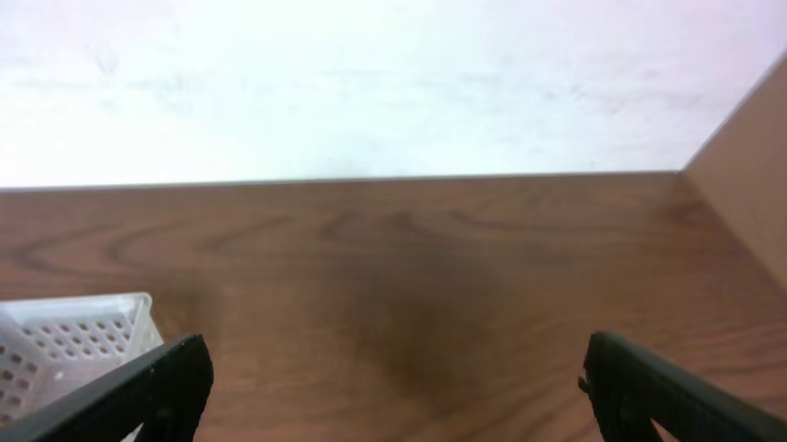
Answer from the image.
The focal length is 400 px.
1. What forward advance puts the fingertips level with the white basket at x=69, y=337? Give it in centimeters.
Estimated 18.3 cm.
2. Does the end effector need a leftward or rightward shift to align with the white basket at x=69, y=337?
Left, I think.
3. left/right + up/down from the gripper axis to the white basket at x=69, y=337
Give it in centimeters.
Move 26.6 cm left and 15.4 cm down.
